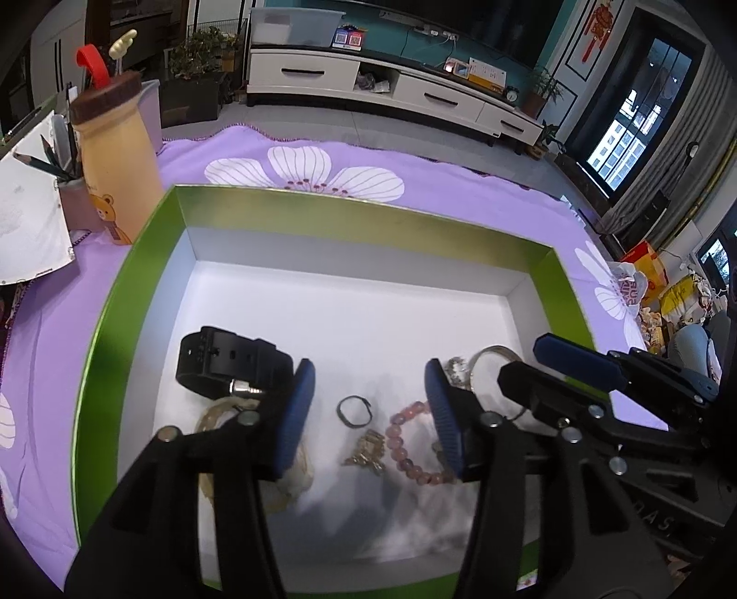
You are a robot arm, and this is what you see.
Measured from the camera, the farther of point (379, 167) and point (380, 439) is point (379, 167).
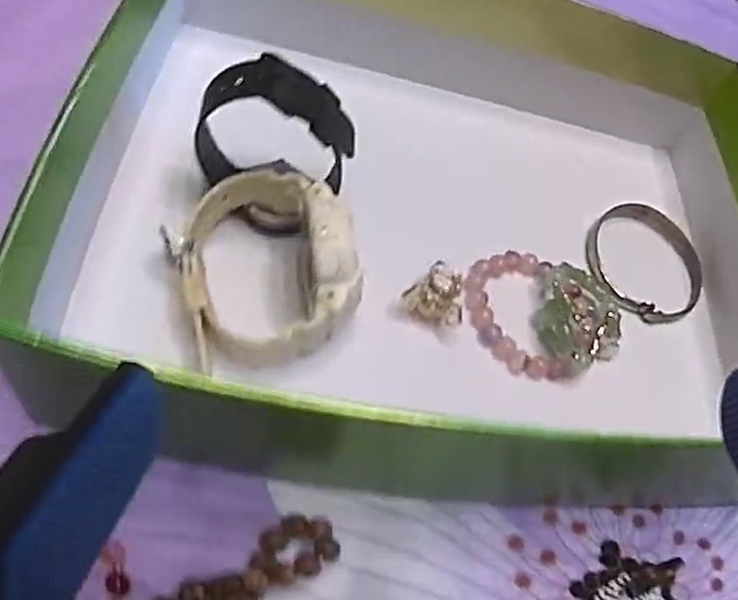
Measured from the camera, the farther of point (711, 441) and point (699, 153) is point (699, 153).
